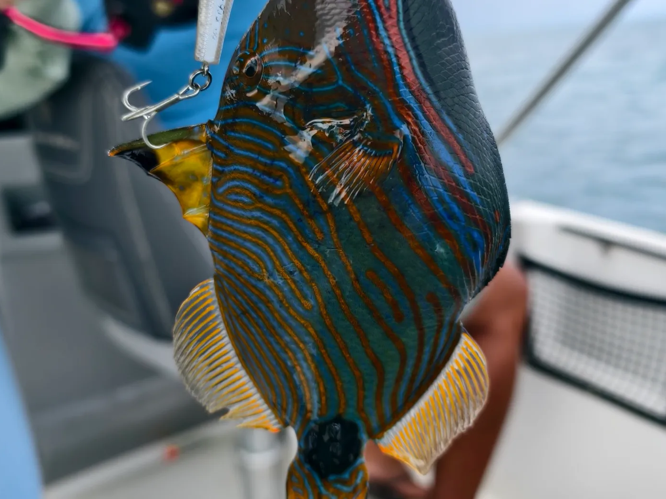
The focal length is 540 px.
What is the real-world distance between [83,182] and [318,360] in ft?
3.16

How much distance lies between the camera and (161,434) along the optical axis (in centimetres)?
153

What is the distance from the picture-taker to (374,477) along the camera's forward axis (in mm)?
1234

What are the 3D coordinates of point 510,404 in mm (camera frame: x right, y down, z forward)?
(333, 291, 1026)

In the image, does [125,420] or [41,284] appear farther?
[41,284]

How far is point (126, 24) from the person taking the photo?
0.80 meters

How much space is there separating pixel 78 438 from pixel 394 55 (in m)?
1.51

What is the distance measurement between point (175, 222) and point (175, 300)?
0.52ft

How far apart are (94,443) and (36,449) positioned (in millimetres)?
146

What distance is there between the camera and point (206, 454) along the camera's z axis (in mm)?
1526

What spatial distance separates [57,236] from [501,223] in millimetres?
1872

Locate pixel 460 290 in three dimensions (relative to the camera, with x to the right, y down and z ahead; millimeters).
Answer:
(59, 19, 252)

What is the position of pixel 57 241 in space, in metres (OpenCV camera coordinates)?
(-0.93, -0.03, 1.83)

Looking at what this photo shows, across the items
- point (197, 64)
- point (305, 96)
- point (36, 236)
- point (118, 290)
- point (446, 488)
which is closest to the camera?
point (305, 96)

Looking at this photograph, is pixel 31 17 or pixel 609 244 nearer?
pixel 31 17

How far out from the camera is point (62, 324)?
1.82m

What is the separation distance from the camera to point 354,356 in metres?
0.27

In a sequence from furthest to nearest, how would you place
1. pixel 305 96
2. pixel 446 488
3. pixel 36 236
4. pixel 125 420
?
pixel 36 236
pixel 125 420
pixel 446 488
pixel 305 96

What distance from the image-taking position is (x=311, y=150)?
0.23 meters

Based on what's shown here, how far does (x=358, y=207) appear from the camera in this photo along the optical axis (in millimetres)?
233

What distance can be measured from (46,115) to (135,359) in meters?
0.95

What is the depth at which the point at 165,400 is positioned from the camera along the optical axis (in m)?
1.55

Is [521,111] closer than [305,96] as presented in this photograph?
No
